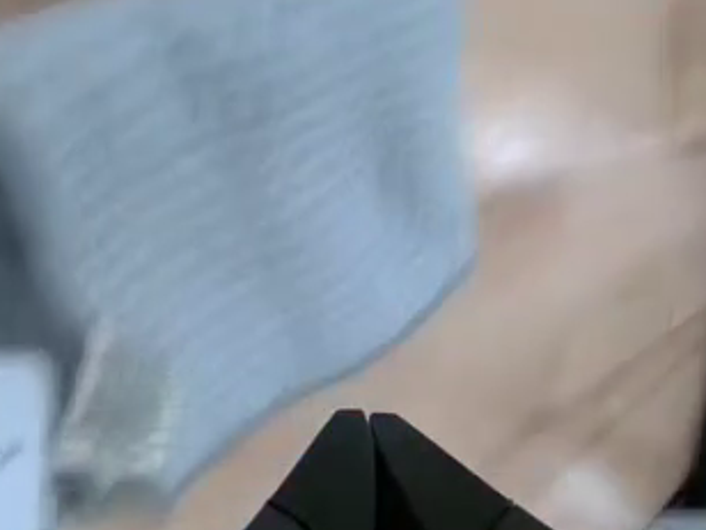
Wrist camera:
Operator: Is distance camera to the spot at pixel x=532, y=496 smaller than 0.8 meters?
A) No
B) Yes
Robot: B) Yes
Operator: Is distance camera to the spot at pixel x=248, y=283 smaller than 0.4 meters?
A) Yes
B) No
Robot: A) Yes
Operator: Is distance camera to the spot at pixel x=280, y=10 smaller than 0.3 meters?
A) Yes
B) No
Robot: A) Yes
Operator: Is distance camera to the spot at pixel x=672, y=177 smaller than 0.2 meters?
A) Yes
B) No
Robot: B) No
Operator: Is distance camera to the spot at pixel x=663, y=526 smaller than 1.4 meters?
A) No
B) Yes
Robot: B) Yes
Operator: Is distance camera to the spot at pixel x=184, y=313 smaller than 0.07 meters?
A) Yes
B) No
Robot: B) No
